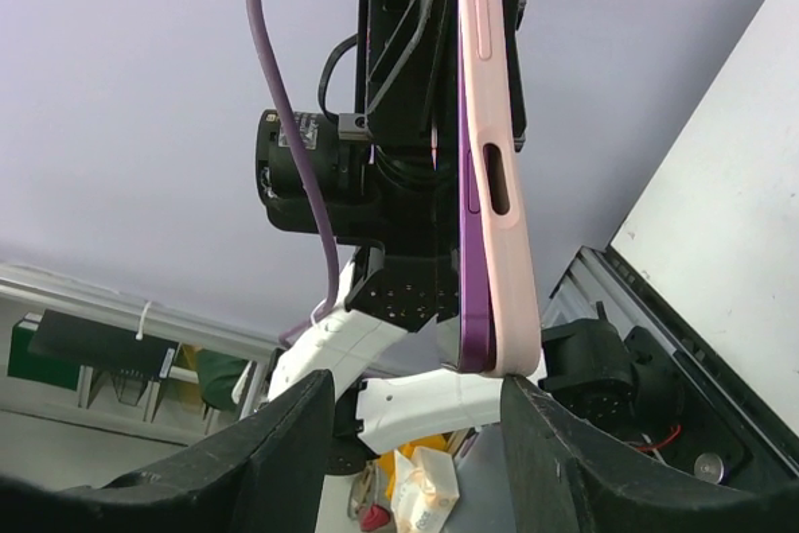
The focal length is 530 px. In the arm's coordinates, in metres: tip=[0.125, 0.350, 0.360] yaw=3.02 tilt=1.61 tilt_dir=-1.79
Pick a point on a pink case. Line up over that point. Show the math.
Pink case: at (482, 31)
Spot straight below the gripper: right of the image
Gap right in the image ≈ 0.075 m, ignoring height (the point only appears left of the landing spot because of the viewpoint)
Gap up in the image ≈ 0.059 m
Image right, in the arm's axes = (cos(yaw), sin(yaw)) = (cos(3.02), sin(3.02)) = (-0.993, 0.121)
Image up, in the arm's axes = (-sin(yaw), cos(yaw)) = (-0.121, -0.993)
Move = gap right · image right + gap up · image up = 0.075 · (-0.993, 0.121) + 0.059 · (-0.121, -0.993) = (-0.082, -0.050) m
Target = tip + move = (0.125, 0.350) + (-0.082, -0.050) = (0.043, 0.300) m
Length of the move = √((-0.082)² + (-0.050)²) = 0.096 m
Already lined up (within 0.02 m)? 0.096 ≥ 0.02, so no
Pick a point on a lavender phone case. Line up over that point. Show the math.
Lavender phone case: at (476, 357)
Spot straight below the gripper: right of the image
Gap right in the image ≈ 0.018 m, ignoring height (the point only appears left of the landing spot because of the viewpoint)
Gap up in the image ≈ -0.002 m
Image right, in the arm's axes = (cos(yaw), sin(yaw)) = (cos(3.02), sin(3.02)) = (-0.993, 0.121)
Image up, in the arm's axes = (-sin(yaw), cos(yaw)) = (-0.121, -0.993)
Move = gap right · image right + gap up · image up = 0.018 · (-0.993, 0.121) + (-0.002) · (-0.121, -0.993) = (-0.018, 0.004) m
Target = tip + move = (0.125, 0.350) + (-0.018, 0.004) = (0.107, 0.354) m
Length of the move = √((-0.018)² + 0.004²) = 0.018 m
Already lined up (within 0.02 m)? 0.018 < 0.02, so yes
